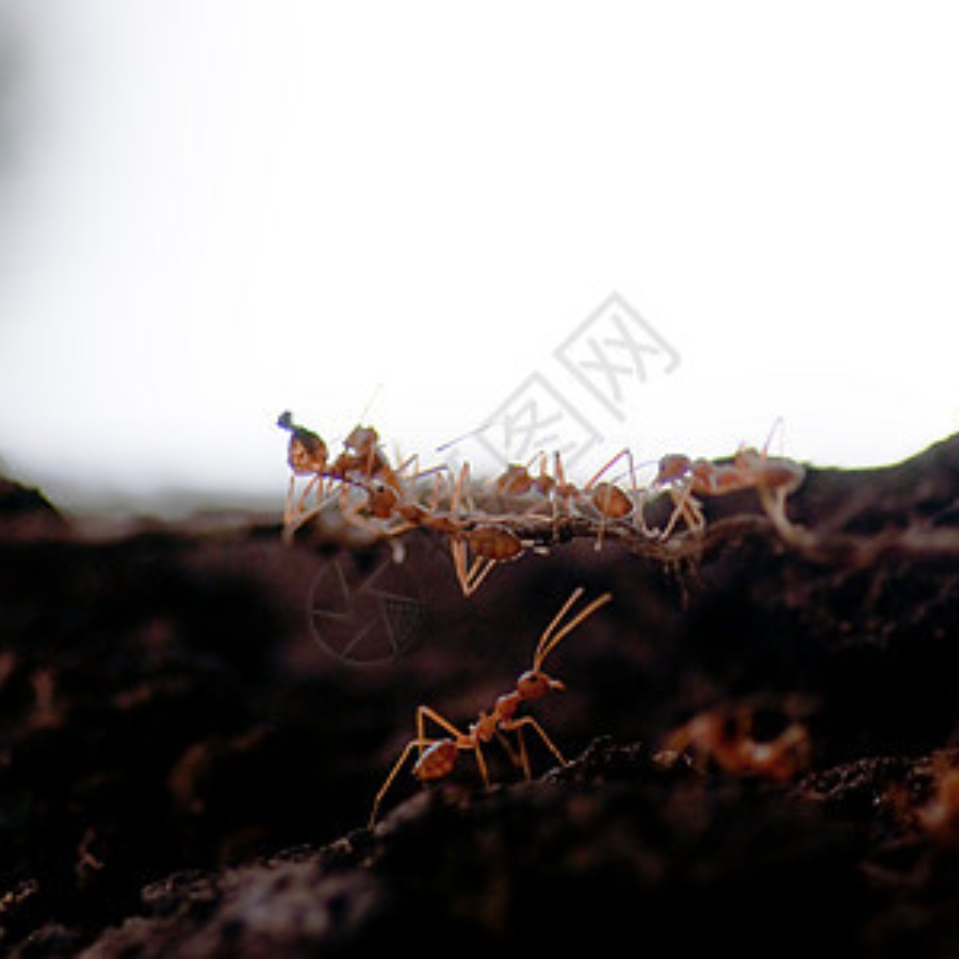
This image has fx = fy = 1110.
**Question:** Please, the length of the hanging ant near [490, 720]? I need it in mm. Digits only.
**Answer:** 14

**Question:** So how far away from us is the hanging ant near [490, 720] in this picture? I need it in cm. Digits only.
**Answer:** 5.1

